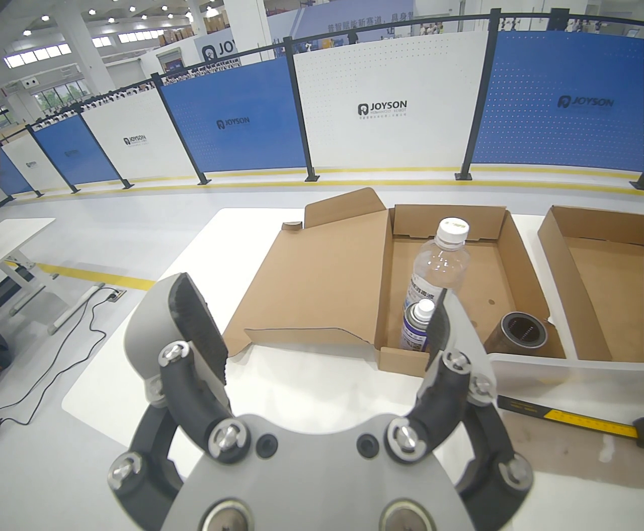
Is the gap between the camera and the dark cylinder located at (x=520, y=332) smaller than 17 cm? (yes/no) No
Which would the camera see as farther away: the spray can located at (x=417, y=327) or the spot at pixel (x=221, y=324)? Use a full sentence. In this photo, of the spray can located at (x=417, y=327) and the spot at pixel (x=221, y=324), the more distant one is the spot at pixel (x=221, y=324).
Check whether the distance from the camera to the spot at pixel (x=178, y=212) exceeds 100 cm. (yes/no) Yes
